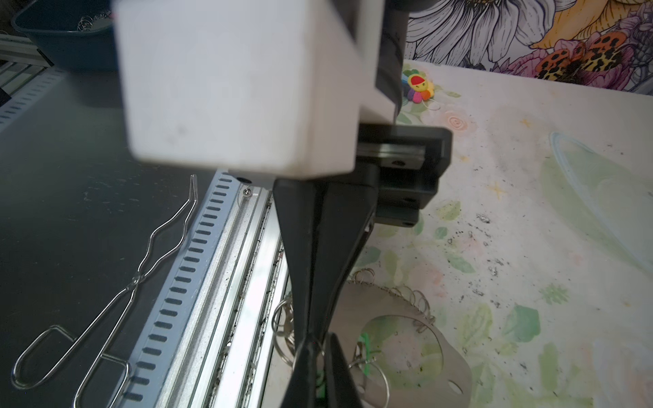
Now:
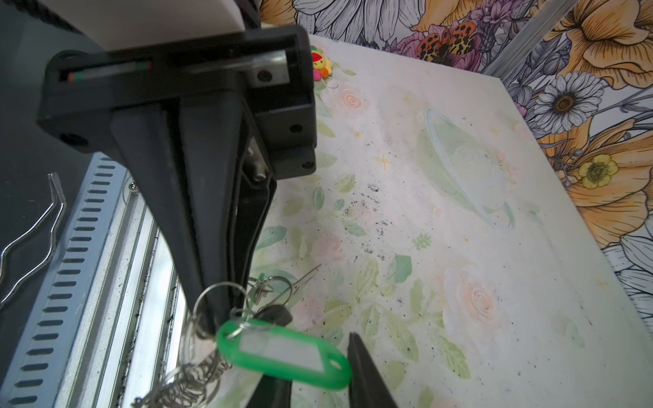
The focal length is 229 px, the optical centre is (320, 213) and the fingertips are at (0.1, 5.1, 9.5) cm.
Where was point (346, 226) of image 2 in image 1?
[450, 259]
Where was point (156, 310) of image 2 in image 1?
[252, 312]
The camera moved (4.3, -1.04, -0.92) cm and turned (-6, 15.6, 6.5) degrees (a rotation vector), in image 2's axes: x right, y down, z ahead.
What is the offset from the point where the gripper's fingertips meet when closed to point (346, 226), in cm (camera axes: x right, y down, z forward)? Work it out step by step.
In image 1: (450, 259)
Lens distortion: small
With the camera's turn undone = (450, 259) rotated by (6, -15.6, -6.5) degrees = (379, 221)
Parallax in x = 379 - 346 = 33 px
Pixels from centre = 379 - 320 = 59 px
Depth = (focal length * move right - pixels from centre * move ahead) / parallax = (229 * 4.3 - 59 * (-0.92)) / 33 = (984.7 - (-54.28)) / 33 = 1038.98 / 33 = 31.5 cm
Right of the camera = (x - centre x) * depth / focal length = (346 - 320) * 31.5 / 229 = 3.6 cm
Down from the camera = (y - centre y) * depth / focal length = (226 - 213) * 31.5 / 229 = 1.8 cm
Offset = (right, down, depth) - fingertips = (3.6, 1.8, 31.5) - (0.1, 5.1, 9.5) = (3.5, -3.3, 22.0) cm
Between the fingers? no
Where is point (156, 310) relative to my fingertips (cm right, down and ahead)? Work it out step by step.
In image 1: (252, 312)
Lens distortion: small
With the camera's turn undone = (252, 312) rotated by (6, -15.6, -6.5) degrees = (193, 306)
Parallax in x = 193 - 156 = 37 px
Pixels from centre = 193 - 320 = -127 px
Depth = (focal length * move right - pixels from centre * move ahead) / parallax = (229 * 4.3 - (-127) * (-0.92)) / 37 = (984.7 - 116.84) / 37 = 867.86 / 37 = 23.5 cm
Right of the camera ~ -16.9 cm
Down from the camera ~ 9.3 cm
Offset = (right, down, depth) - fingertips = (-16.9, 9.3, 23.5) - (0.1, 5.1, 9.5) = (-17.0, 4.2, 14.0) cm
Between the fingers? no
